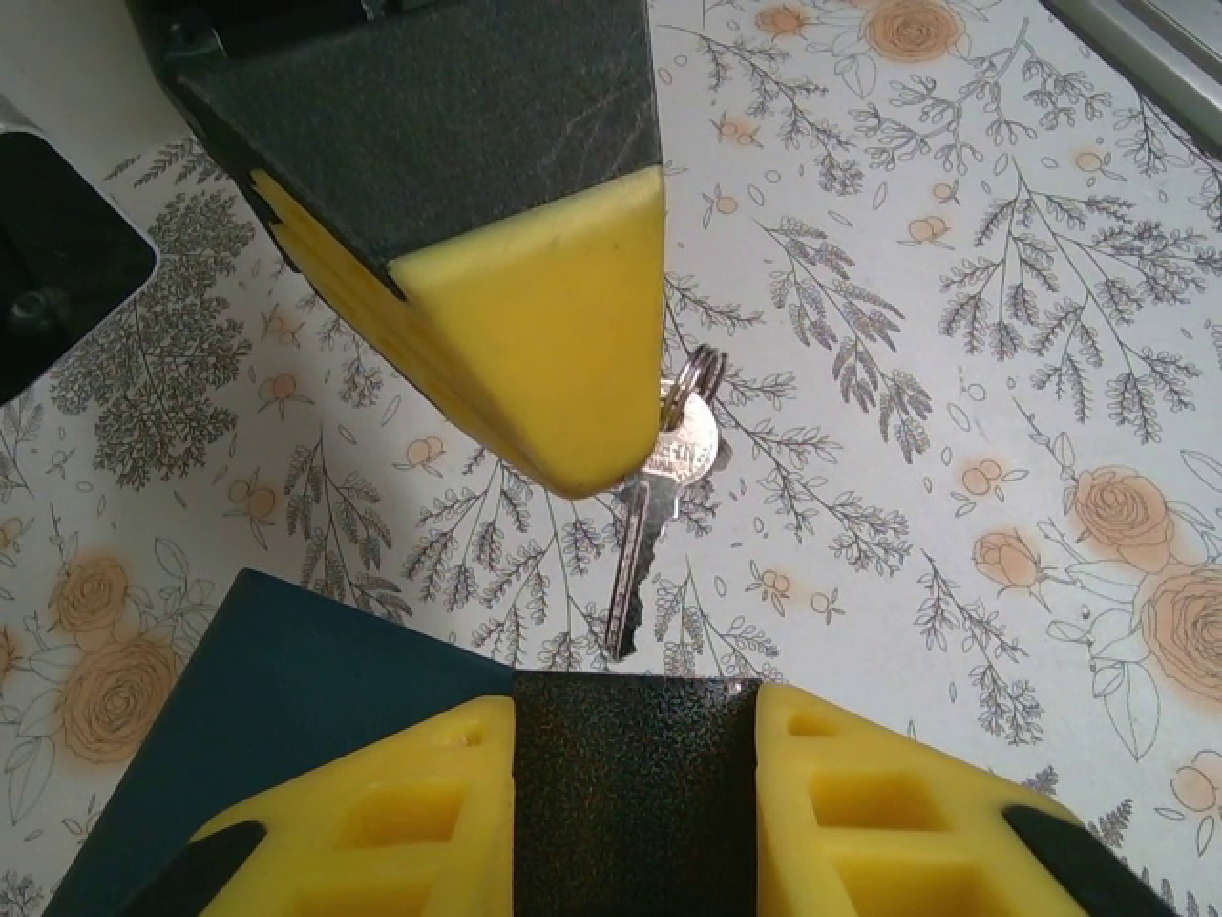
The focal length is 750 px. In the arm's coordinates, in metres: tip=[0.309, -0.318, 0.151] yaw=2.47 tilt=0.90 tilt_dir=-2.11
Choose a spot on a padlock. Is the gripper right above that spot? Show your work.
Padlock: at (631, 784)
Spot straight below the gripper: (631, 732)
Gap right in the picture ≈ 0.000 m
Gap up in the picture ≈ -0.006 m
Picture right, in the arm's axes = (cos(yaw), sin(yaw)) = (cos(2.47), sin(2.47)) = (-0.783, 0.622)
Picture up, in the arm's axes = (-sin(yaw), cos(yaw)) = (-0.622, -0.783)
Move = gap right × picture right + gap up × picture up = 0.000 × (-0.783, 0.622) + (-0.006) × (-0.622, -0.783) = (0.004, 0.005) m
Target = tip + move = (0.309, -0.318) + (0.004, 0.005) = (0.313, -0.313) m
Distance to move = √(0.004² + 0.005²) = 0.006 m
Lined up (within 0.02 m)? 0.006 < 0.02, so yes
